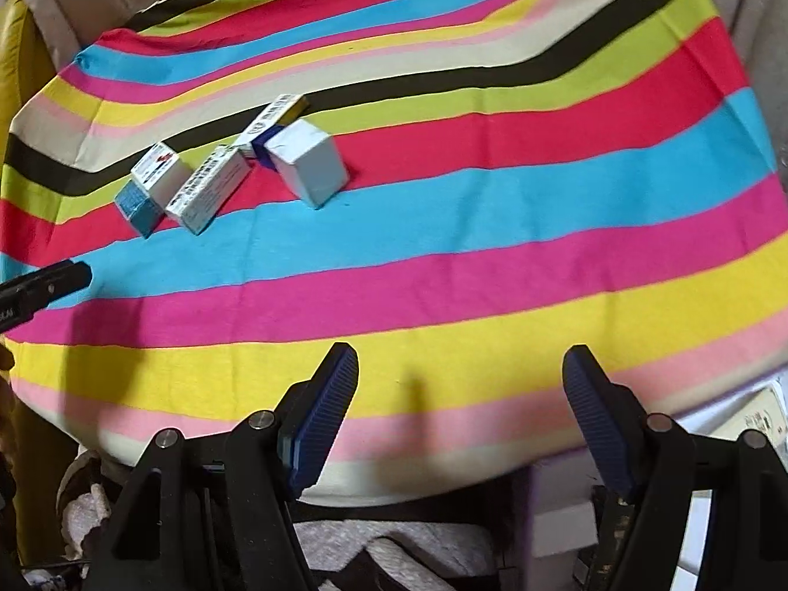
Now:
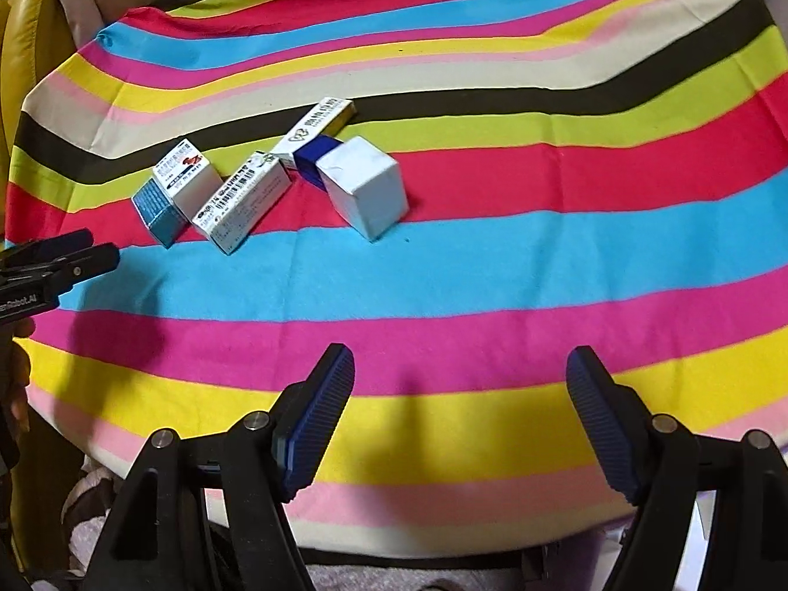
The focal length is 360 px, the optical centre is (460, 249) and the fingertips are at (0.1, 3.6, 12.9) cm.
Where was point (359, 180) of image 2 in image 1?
[299, 153]
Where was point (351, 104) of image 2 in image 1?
[303, 98]
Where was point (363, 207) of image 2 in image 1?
[305, 177]
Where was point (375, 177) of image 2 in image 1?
[312, 149]
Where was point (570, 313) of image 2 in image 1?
[494, 255]
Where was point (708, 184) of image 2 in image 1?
[638, 132]
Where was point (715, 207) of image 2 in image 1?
[647, 152]
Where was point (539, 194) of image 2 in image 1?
[467, 155]
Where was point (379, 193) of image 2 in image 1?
[319, 164]
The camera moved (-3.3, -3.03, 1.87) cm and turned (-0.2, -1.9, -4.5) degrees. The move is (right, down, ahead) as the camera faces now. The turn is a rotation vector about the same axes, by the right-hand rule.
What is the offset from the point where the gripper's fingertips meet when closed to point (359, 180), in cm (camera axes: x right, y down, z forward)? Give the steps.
Match in image 1: (299, 153)
Lens distortion: too large to triangulate
Estimated depth ≈ 18.0 cm
Right of the camera ≈ -5.3 cm
Down from the camera ≈ -3.6 cm
From the fingertips = (right, down, depth) − fingertips = (-5.3, -3.6, 18.0) − (0.1, 3.6, 12.9) = (-5.4, -7.2, 5.1) cm
Would the fingertips close on that exact spot? no
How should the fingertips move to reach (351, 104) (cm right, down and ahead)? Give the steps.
Match in image 1: (303, 98)
Lens distortion: too large to triangulate
Estimated depth ≈ 27.3 cm
Right of the camera ≈ -9.1 cm
Down from the camera ≈ -12.1 cm
From the fingertips = (right, down, depth) − fingertips = (-9.1, -12.1, 27.3) − (0.1, 3.6, 12.9) = (-9.2, -15.7, 14.4) cm
Would the fingertips close on that exact spot? no
